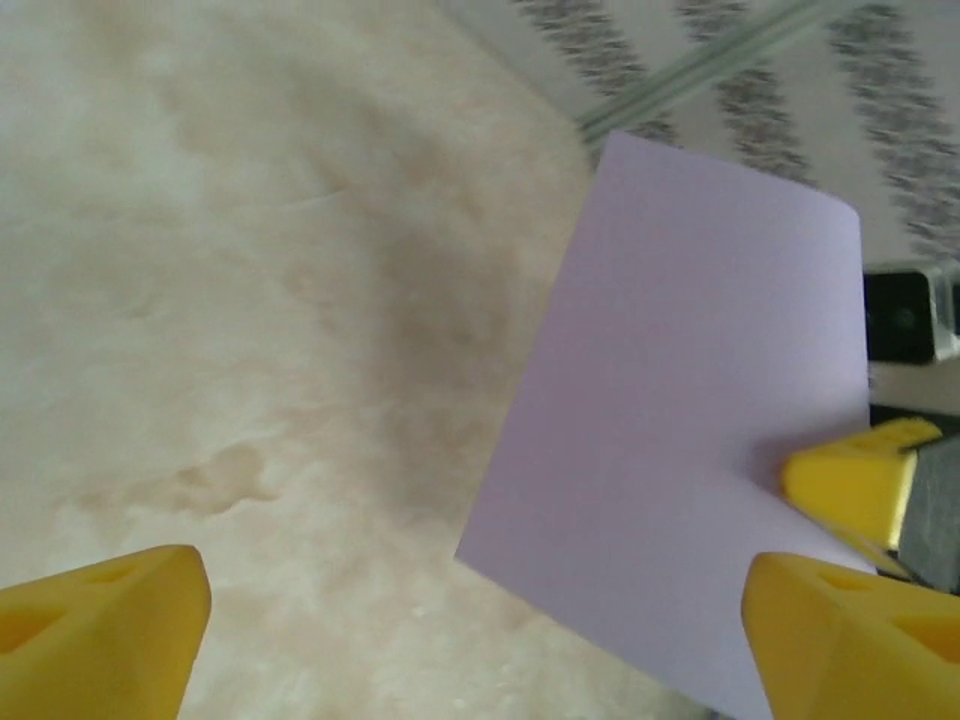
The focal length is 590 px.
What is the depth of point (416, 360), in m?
0.37
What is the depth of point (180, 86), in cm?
28.7
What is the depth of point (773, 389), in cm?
21.5
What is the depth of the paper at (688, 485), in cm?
21.8
